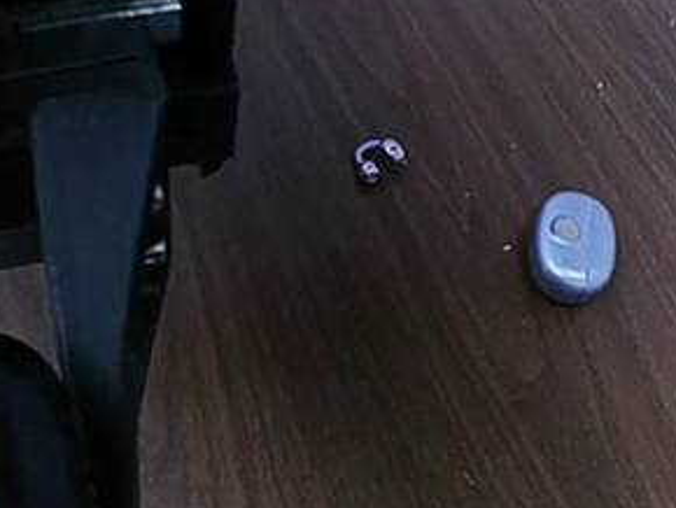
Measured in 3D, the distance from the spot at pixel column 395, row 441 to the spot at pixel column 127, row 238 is 27.4 cm.
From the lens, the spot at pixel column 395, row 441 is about 36.5 cm away.
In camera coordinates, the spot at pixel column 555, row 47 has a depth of 51.1 cm.
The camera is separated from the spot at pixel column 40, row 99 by 11.8 cm.
